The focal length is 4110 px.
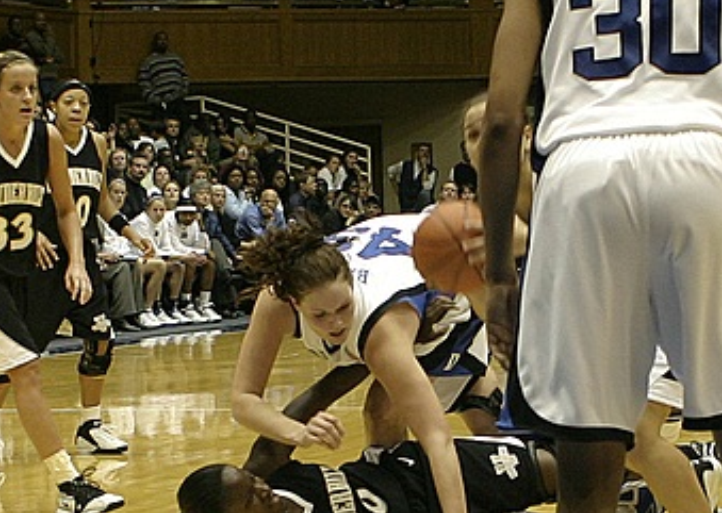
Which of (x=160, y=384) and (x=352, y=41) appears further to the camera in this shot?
(x=352, y=41)

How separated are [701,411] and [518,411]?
34 centimetres

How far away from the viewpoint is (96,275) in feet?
67.0

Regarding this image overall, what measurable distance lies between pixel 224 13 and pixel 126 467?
3635 cm

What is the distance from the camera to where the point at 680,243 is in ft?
23.7

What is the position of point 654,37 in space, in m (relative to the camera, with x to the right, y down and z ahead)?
(0.53, -0.39, 7.37)

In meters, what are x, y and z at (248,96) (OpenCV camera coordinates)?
(-1.58, -2.24, 57.76)

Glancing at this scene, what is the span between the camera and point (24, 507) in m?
16.3

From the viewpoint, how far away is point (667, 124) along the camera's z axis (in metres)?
7.29

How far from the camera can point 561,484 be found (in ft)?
24.6

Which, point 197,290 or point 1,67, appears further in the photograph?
point 197,290

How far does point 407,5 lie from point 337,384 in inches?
1724

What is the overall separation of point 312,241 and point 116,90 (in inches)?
1724

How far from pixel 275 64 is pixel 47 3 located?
14.6ft

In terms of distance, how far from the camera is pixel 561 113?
24.5 ft

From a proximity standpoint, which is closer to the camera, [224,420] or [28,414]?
[28,414]

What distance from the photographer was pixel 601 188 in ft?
23.8

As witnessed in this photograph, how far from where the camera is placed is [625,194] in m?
7.22

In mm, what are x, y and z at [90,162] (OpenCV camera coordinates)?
(-1352, -468, 20582)

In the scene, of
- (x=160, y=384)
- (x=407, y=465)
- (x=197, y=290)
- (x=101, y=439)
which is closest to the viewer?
(x=407, y=465)

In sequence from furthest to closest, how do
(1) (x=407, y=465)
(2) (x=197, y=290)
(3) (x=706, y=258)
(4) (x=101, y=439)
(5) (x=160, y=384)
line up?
(2) (x=197, y=290), (5) (x=160, y=384), (4) (x=101, y=439), (1) (x=407, y=465), (3) (x=706, y=258)

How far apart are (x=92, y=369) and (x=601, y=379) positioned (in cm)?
1232

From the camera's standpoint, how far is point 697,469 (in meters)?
12.4
